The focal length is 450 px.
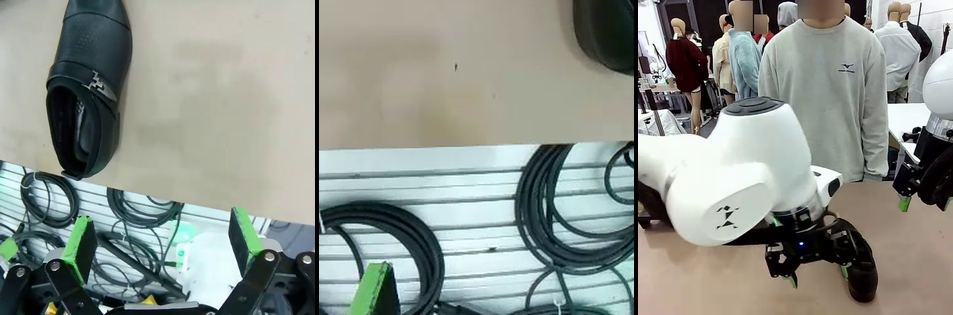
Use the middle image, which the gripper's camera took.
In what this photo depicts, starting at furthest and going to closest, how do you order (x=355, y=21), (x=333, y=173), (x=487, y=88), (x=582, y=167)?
(x=582, y=167)
(x=333, y=173)
(x=487, y=88)
(x=355, y=21)

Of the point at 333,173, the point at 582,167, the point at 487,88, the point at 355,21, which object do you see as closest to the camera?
the point at 355,21

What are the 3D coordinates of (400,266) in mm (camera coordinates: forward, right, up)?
(463, -81, -116)

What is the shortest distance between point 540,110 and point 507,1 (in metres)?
0.07

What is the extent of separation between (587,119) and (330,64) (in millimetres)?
173

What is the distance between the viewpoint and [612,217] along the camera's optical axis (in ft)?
1.58

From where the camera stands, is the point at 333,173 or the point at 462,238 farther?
the point at 462,238

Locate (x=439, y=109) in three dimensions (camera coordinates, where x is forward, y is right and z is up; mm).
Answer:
(282, -24, 31)

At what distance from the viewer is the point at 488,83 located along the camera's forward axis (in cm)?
28.2

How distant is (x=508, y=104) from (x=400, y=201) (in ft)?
0.67

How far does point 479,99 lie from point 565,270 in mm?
270

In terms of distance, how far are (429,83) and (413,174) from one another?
17.9cm

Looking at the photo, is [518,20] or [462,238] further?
[462,238]

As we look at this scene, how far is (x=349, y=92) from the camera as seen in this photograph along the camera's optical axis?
0.27 metres

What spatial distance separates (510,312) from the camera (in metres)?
0.50

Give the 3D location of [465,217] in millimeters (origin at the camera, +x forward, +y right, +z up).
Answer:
(461, -12, -63)

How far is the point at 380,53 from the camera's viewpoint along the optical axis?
0.27 meters

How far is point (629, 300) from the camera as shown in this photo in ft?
1.71

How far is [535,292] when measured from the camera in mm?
494

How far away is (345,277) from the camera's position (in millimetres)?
455

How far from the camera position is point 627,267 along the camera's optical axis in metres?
0.51

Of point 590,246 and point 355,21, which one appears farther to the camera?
point 590,246

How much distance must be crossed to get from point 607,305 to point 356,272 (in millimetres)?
302
